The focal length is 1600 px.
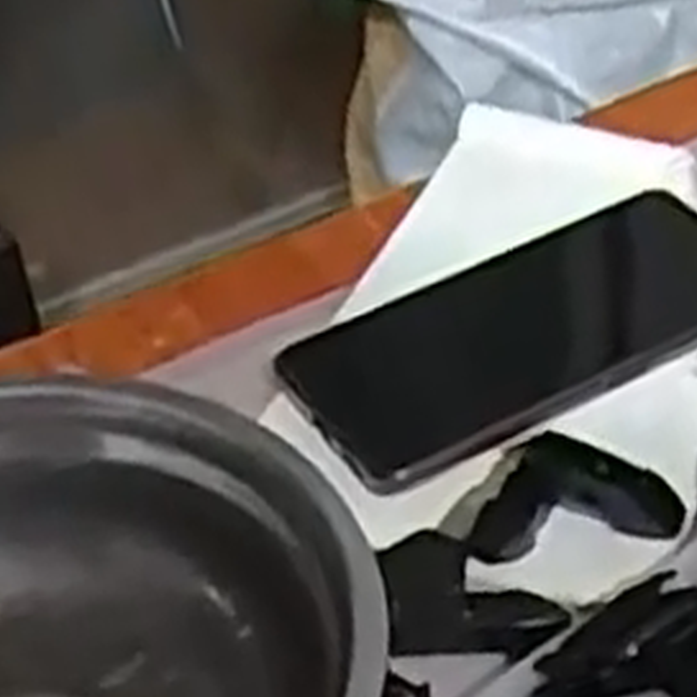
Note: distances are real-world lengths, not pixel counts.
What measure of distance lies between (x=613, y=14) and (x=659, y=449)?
73.3 centimetres

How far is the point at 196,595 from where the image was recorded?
471 millimetres

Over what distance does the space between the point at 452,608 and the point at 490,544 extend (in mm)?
22

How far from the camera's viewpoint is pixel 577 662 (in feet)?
1.406

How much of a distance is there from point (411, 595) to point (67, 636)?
0.335ft

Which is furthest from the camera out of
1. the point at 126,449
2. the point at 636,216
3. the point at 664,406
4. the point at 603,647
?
the point at 636,216

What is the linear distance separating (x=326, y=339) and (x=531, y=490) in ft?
0.355

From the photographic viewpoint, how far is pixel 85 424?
0.471 metres

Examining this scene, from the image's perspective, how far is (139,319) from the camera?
57.8cm

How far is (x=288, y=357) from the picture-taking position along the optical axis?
0.550 meters

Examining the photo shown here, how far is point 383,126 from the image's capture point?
3.705 ft

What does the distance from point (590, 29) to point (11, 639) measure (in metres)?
0.809

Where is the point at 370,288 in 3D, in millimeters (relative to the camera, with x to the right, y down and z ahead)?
(8, -21, 563)

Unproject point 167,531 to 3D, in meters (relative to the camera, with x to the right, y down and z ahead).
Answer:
(-0.053, 0.054, 0.478)

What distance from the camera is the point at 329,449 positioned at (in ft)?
1.692

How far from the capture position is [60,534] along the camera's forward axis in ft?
1.562

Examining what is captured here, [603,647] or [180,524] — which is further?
[180,524]

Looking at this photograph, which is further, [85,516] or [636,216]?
[636,216]

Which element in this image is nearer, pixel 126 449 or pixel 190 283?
pixel 126 449

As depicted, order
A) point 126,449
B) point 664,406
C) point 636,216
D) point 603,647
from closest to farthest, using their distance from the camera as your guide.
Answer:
point 603,647, point 126,449, point 664,406, point 636,216

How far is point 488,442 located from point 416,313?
0.072 metres

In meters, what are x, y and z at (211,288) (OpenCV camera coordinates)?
(-0.049, -0.021, 0.590)

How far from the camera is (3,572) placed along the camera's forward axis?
476mm
